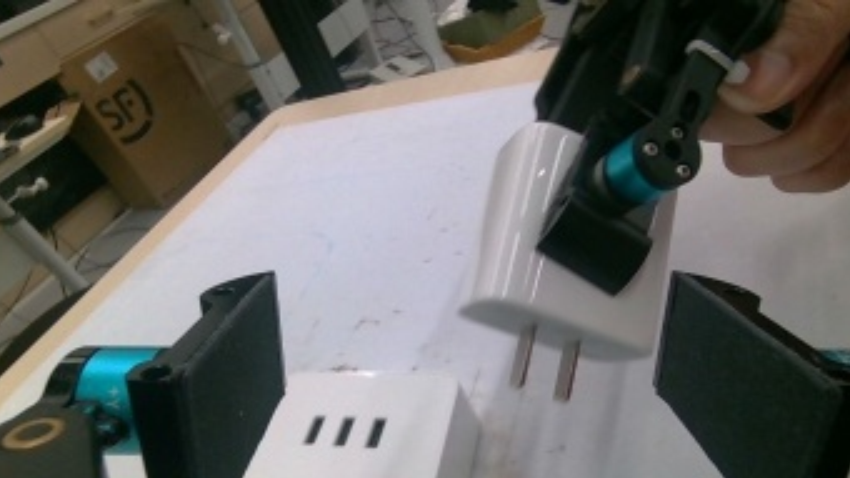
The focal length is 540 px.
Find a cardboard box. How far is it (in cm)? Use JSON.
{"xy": [148, 131], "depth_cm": 228.7}
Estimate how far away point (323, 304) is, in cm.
32.9
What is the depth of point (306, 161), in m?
0.50
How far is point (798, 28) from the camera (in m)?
0.13
